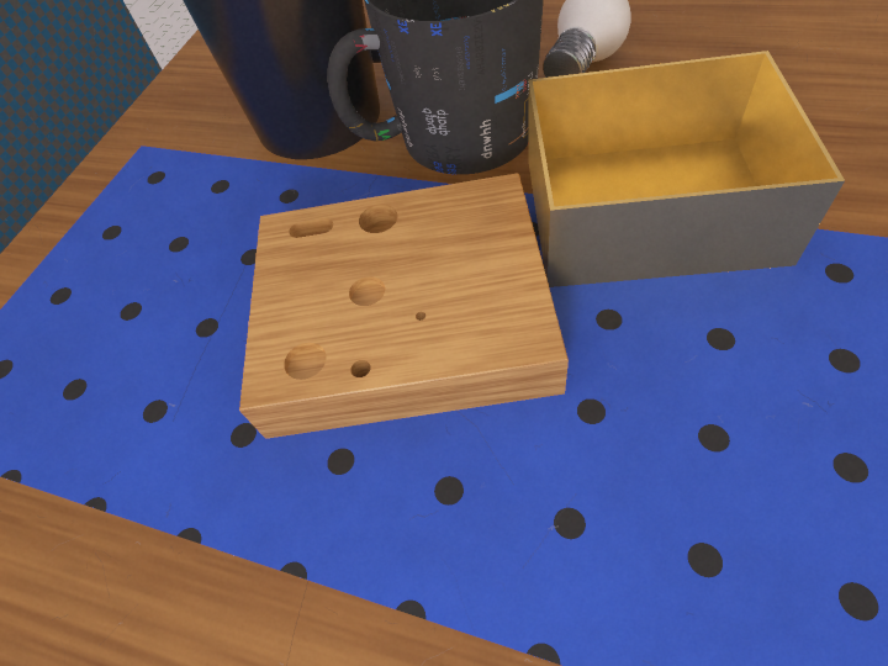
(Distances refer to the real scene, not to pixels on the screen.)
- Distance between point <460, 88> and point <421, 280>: 10.5 cm
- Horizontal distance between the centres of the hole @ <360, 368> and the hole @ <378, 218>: 8.6 cm
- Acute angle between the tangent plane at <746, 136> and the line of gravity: 0 degrees
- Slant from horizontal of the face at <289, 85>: 87 degrees
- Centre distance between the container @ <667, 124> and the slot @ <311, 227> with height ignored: 17.5 cm
